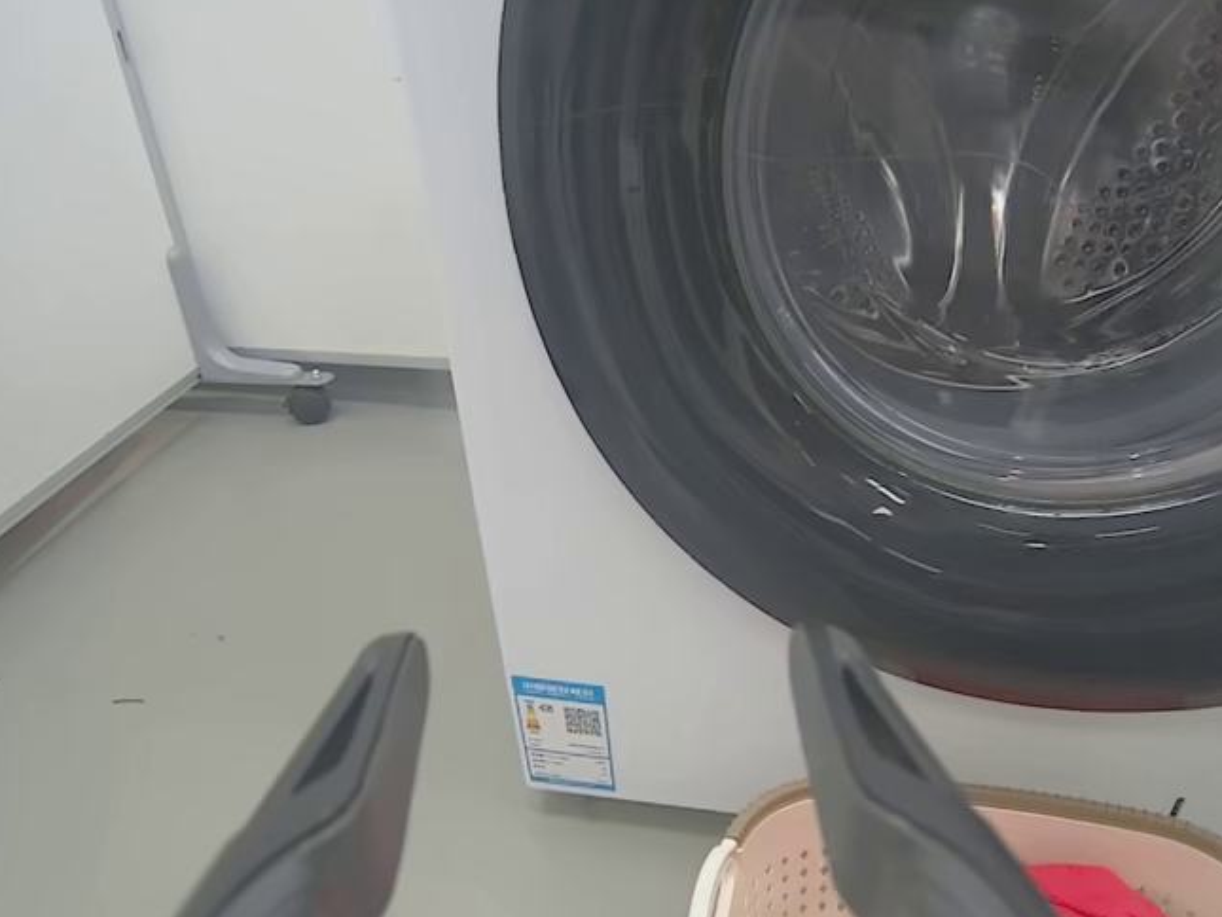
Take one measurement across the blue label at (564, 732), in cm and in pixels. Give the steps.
Real size ≈ 8.5 cm
Opposite edges: (557, 679), (572, 791)
Size in the image = sqrt((572 - 557)^2 + (791 - 679)^2) = 113 px
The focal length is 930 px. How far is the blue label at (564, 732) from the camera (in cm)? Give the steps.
Depth = focal length * real size / size in the image = 930 * 8.5 / 113 = 70.0 cm
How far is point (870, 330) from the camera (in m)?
0.469
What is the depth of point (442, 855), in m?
0.602
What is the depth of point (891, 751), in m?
0.084
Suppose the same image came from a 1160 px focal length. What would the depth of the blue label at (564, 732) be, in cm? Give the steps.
Depth = focal length * real size / size in the image = 1160 * 8.5 / 113 = 87.3 cm
